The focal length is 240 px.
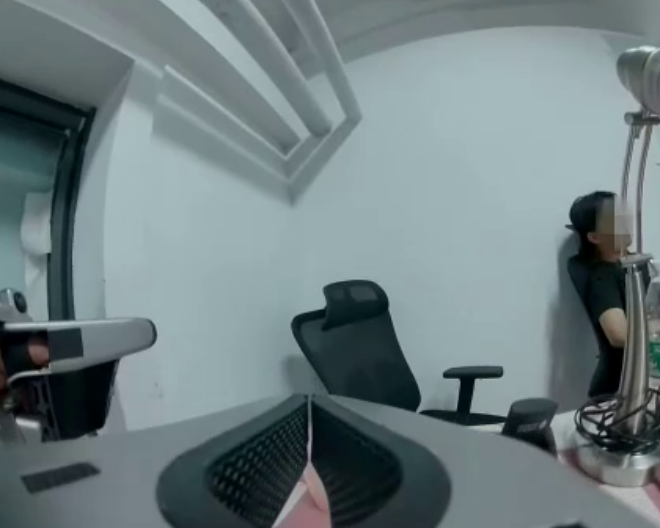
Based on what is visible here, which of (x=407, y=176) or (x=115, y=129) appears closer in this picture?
(x=115, y=129)

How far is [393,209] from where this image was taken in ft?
3.90

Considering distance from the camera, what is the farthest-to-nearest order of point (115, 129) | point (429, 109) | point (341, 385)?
point (429, 109), point (341, 385), point (115, 129)

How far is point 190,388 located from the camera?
0.55 metres

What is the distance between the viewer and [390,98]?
125.0 centimetres

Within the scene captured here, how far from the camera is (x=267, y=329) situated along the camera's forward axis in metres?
0.94

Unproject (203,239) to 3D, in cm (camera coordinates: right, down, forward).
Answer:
(-42.2, -8.6, 73.1)

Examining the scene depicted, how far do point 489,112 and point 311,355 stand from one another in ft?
4.91

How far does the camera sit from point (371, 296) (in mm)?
1005

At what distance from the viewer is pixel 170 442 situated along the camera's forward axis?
5.3cm

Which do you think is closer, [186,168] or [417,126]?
[186,168]

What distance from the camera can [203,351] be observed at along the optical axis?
62.6cm

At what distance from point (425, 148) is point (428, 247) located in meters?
0.53

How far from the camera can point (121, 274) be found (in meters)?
0.40

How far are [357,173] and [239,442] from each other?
134.5 centimetres

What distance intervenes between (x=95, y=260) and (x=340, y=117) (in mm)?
1434

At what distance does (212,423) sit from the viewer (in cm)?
7.2

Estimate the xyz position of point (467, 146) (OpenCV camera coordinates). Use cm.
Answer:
(70.6, -60.3, 108.4)

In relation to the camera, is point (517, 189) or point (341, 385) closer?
point (341, 385)

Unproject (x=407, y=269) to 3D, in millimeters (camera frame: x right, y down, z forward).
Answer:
(379, 24, 1138)

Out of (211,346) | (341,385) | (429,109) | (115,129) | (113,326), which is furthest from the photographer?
(429,109)

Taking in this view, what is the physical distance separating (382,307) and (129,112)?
112.2 centimetres

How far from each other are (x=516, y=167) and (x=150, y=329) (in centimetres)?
145.8
